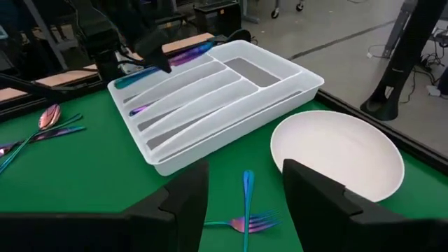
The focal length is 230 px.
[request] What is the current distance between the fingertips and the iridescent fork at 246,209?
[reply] 22.9 cm.
